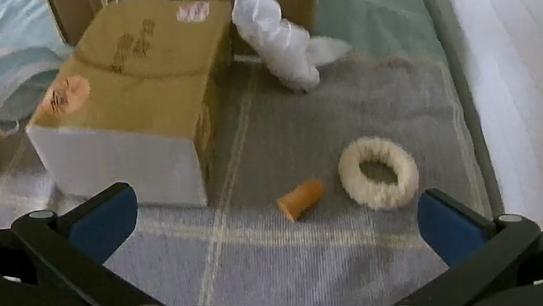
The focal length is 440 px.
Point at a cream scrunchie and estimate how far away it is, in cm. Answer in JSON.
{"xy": [380, 195], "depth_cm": 22.3}
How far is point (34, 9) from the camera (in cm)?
41.7
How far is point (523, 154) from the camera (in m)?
0.223
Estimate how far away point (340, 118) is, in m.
0.278
